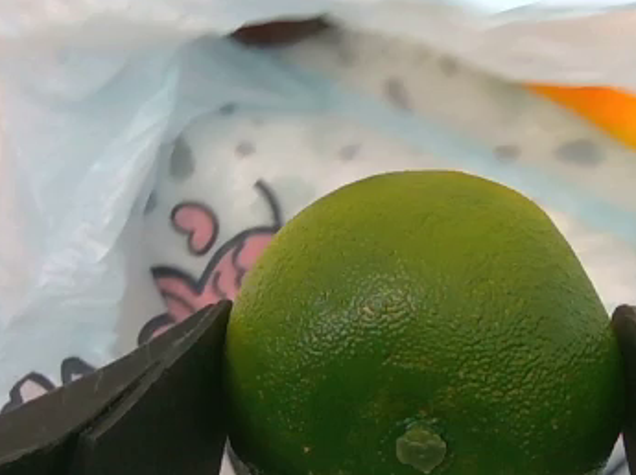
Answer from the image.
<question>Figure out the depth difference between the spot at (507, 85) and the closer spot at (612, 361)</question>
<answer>around 169 mm</answer>
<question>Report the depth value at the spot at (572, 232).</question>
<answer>around 283 mm</answer>
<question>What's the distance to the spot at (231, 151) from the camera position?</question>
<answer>around 314 mm</answer>
